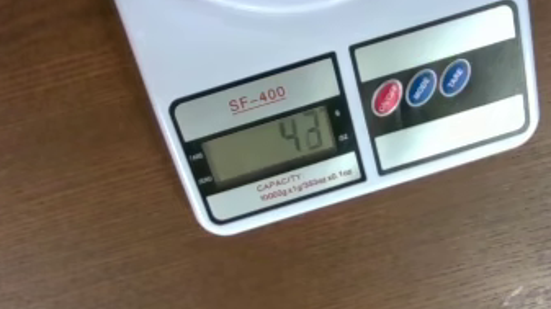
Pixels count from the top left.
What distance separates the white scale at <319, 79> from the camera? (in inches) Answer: 8 inches
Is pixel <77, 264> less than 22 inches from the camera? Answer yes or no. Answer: Yes
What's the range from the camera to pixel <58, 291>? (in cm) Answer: 25 centimeters
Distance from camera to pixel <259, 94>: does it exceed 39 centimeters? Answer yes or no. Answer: No
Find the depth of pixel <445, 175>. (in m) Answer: 0.24 meters
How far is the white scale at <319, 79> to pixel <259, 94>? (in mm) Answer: 25 millimeters
